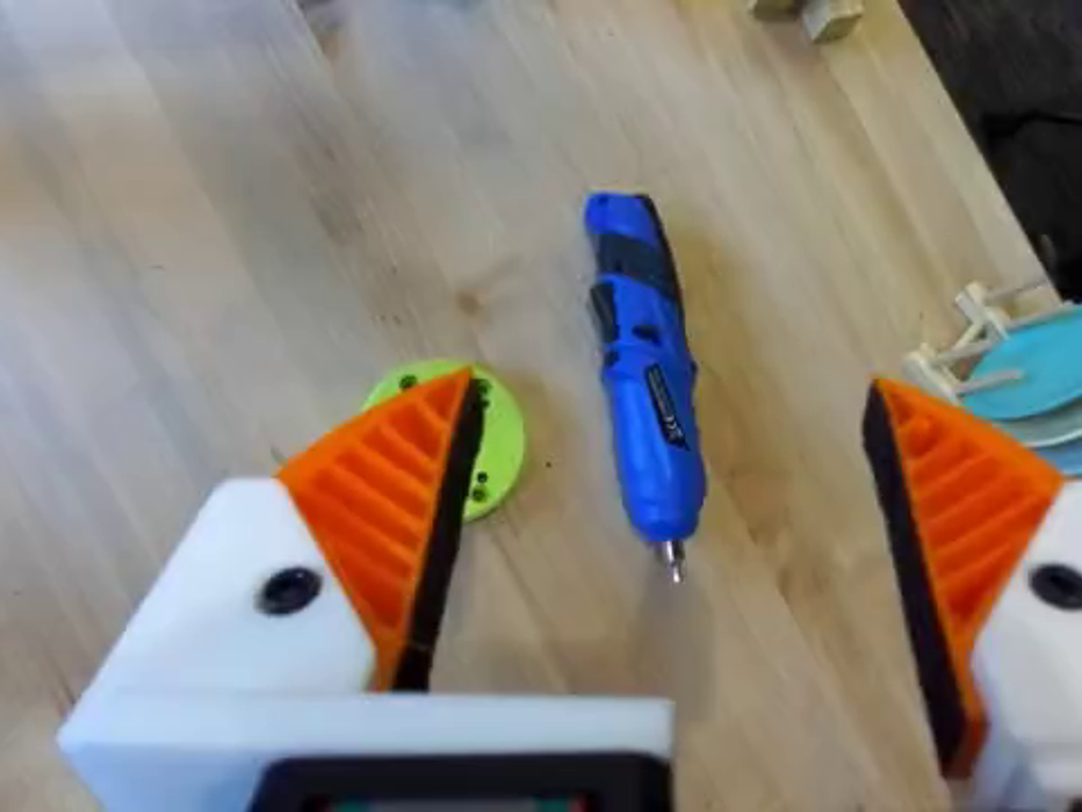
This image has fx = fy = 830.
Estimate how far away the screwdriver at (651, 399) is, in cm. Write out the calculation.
True size: about 20.1 cm
Edges: (626, 195), (669, 542)
Size in pixels = sqrt((669 - 626)^2 + (542 - 195)^2) = 350 px
Distance from the camera = focal length * true size / size in pixels = 830 * 20.1 / 350 = 47.7 cm
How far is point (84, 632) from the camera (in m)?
0.39
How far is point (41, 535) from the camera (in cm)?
38.8
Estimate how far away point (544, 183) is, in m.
0.51
